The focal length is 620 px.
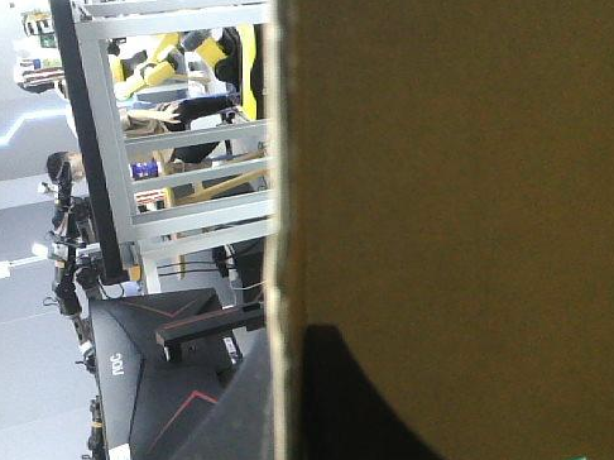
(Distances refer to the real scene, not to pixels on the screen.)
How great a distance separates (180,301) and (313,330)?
1959 millimetres

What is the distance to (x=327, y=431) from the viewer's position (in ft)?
0.27

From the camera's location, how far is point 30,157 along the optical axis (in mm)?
5222

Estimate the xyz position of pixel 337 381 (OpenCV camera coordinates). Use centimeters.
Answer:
(0.5, 2.3, 9.5)

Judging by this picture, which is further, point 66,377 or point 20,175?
point 20,175

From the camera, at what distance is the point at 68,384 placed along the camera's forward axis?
356.5cm

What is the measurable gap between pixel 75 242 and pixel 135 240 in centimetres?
31.4

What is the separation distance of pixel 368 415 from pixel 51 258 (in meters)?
2.38

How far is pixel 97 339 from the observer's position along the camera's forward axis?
1.87 m

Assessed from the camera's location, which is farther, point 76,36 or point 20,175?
point 20,175

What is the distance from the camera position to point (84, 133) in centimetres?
193.5

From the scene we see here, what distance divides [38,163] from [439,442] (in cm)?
561.7

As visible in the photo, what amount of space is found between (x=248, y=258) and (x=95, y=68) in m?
1.16

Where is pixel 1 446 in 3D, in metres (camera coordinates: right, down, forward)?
(-1.571, 1.116, 3.253)

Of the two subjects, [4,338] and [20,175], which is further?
[20,175]

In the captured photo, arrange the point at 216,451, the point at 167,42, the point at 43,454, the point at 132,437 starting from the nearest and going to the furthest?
the point at 216,451
the point at 132,437
the point at 43,454
the point at 167,42

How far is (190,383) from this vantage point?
1.70 metres

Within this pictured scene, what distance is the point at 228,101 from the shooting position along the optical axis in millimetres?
5053

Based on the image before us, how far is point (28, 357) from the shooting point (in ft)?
12.33

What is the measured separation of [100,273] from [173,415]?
80.2 cm

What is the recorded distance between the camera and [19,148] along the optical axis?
5163 mm

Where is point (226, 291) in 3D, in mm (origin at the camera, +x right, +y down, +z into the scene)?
(-364, 278, 2831)

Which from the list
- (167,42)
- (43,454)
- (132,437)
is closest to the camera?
(132,437)
